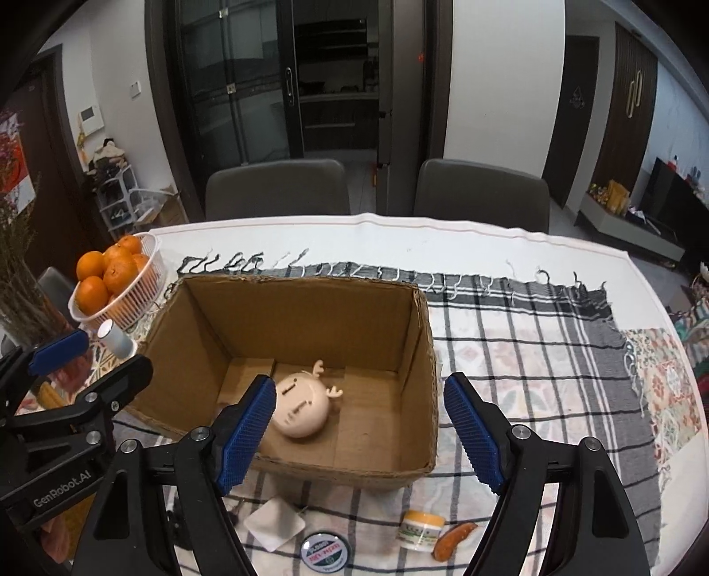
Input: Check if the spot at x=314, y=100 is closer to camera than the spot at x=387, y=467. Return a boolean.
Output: False
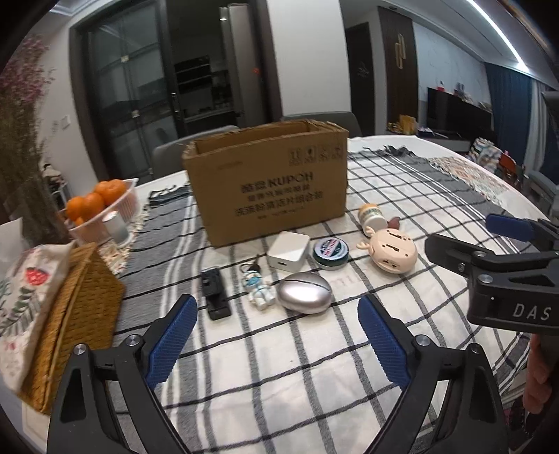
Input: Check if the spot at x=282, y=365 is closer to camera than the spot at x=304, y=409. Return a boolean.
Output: False
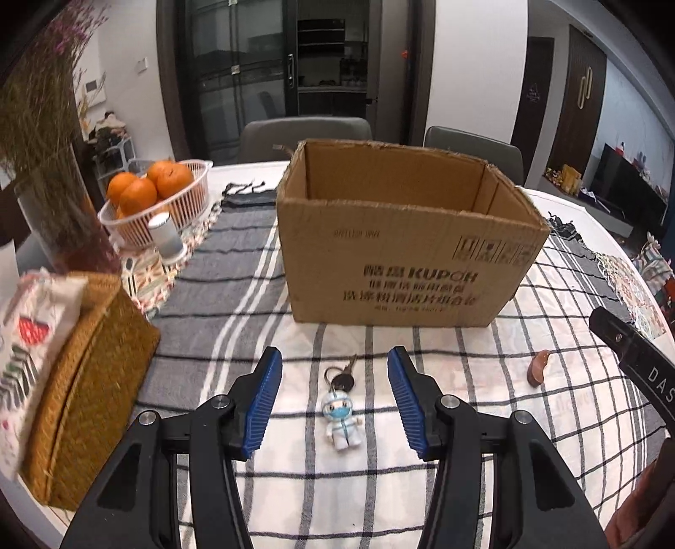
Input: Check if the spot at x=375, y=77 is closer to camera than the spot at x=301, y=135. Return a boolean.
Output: False
